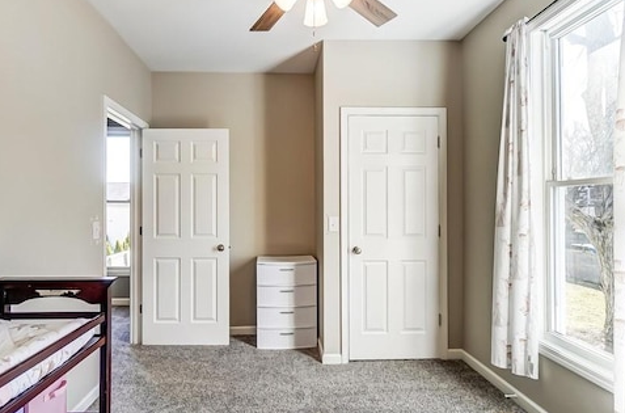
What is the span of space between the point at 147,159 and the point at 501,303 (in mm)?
2977

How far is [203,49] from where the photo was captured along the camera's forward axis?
3.08m

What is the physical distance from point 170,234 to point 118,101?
1193mm

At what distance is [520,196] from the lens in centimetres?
221

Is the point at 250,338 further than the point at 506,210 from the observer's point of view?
Yes

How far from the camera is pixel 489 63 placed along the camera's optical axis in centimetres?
274

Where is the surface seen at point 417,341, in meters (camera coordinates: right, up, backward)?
(0.84, -1.10, -3.07)

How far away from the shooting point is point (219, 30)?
2775 millimetres

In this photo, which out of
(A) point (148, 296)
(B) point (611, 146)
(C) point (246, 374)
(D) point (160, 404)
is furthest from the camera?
(A) point (148, 296)

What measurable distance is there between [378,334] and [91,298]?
222 centimetres

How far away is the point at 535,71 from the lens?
89.4 inches

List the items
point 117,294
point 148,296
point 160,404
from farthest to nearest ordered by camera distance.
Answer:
point 117,294, point 148,296, point 160,404

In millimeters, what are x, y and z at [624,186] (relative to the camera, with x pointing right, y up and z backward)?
(1238, 75, -1590)

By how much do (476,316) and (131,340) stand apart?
2934 millimetres

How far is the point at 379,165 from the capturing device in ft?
10.0

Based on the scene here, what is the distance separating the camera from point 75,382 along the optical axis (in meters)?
2.06

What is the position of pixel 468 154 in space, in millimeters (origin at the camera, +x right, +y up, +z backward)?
(1200, 402, -3015)

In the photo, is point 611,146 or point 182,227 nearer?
point 611,146

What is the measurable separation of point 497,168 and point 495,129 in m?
0.27

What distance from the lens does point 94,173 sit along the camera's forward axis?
2368 mm

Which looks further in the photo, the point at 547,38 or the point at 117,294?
the point at 117,294

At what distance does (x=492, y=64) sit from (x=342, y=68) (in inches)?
41.7

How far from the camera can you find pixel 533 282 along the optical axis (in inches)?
85.0
